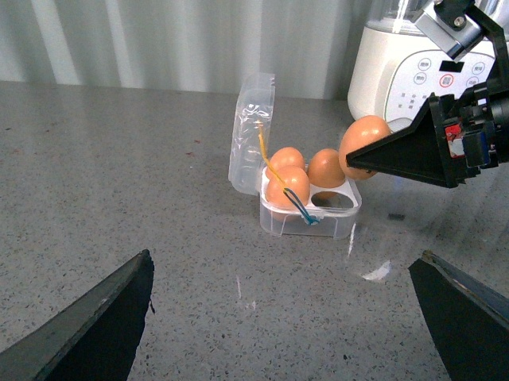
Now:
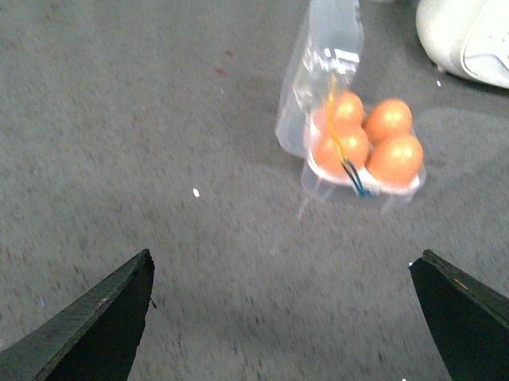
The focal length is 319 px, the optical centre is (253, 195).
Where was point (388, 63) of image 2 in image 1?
[332, 137]
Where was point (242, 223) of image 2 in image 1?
[209, 259]
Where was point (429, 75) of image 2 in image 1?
hidden
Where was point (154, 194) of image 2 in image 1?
[129, 243]
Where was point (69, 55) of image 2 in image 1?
[62, 154]
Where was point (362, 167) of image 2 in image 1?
[306, 199]
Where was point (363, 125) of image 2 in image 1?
[306, 172]
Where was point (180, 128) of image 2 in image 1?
[154, 195]
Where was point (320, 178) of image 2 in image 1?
[272, 213]
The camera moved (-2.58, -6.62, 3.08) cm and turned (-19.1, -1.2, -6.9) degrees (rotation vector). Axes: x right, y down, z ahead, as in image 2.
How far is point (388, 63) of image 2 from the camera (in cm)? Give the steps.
In image 1: (332, 137)
Lens distortion: small
With the camera's turn undone = (332, 137) rotated by (19.1, 1.2, 6.9) degrees = (364, 27)
Shift in y = 27 - 63 = -36 px
Pixels from centre = 27 - 195 = -168 px
Depth = (focal length · move down - pixels from centre · move ahead) / shift = (319 · (-6.62) - (-168) · 3.08) / (-36) = (-2111.78 - (-517.44)) / (-36) = -1594.34 / (-36) = 44.3 cm
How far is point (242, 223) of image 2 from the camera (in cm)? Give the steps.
In image 1: (209, 259)
Lens distortion: small
With the camera's turn undone = (209, 259) rotated by (19.1, 1.2, 6.9) degrees = (215, 146)
Shift in y = 146 - 223 = -77 px
Pixels from centre = 146 - 195 = -49 px
Depth = (focal length · move down - pixels from centre · move ahead) / shift = (319 · (-6.62) - (-49) · 3.08) / (-77) = (-2111.78 - (-150.92)) / (-77) = -1960.86 / (-77) = 25.5 cm
